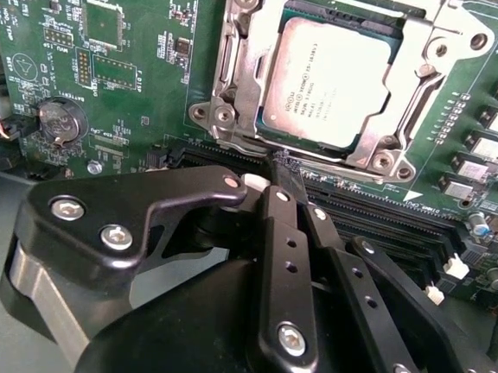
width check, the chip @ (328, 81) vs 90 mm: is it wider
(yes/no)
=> no
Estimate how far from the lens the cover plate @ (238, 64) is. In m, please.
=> 0.132 m
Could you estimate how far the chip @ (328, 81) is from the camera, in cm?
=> 12.7 cm
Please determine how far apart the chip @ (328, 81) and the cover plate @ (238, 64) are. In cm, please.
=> 3.5 cm
